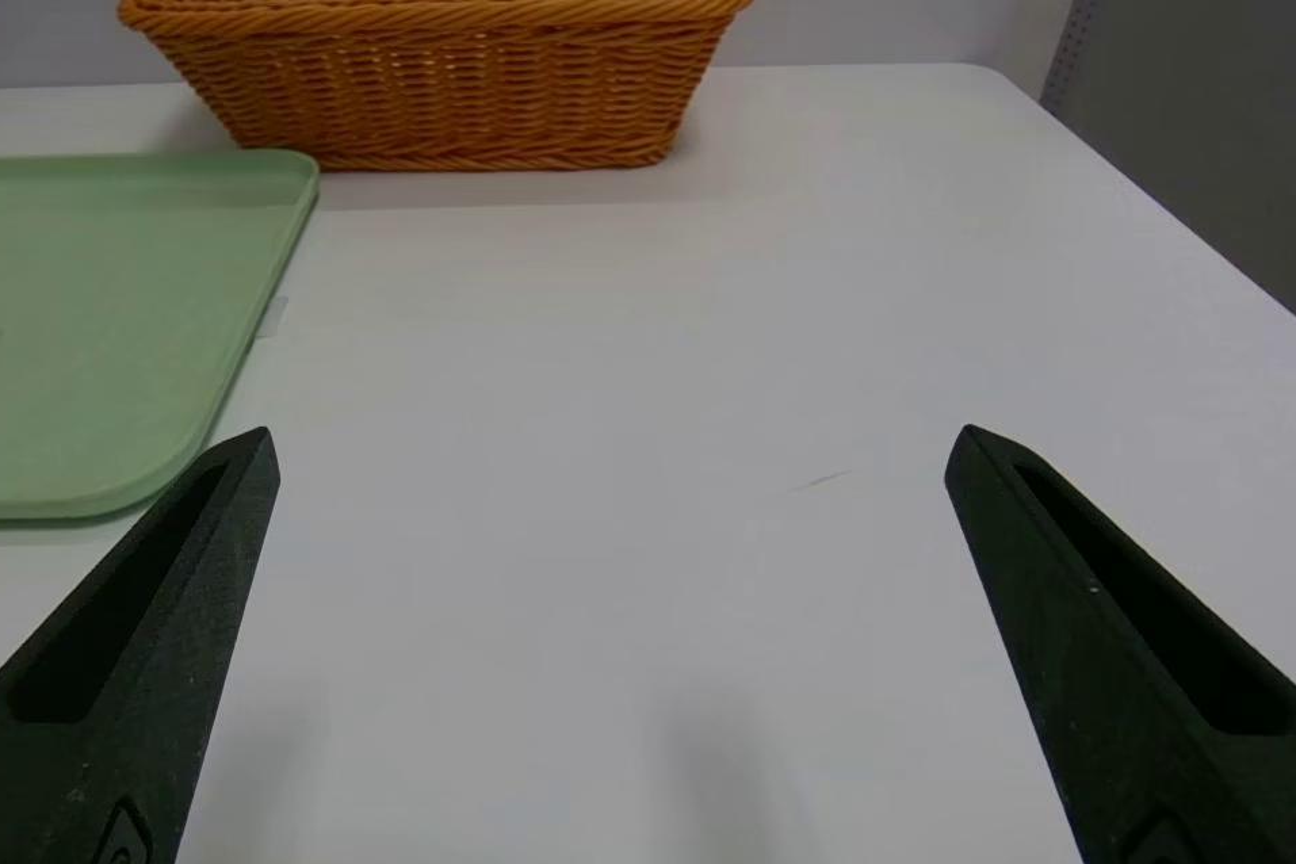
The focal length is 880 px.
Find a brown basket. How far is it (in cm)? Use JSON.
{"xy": [367, 83], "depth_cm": 41.4}
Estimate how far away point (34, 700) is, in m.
0.077
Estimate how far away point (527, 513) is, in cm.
26.0
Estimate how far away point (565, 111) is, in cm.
42.4
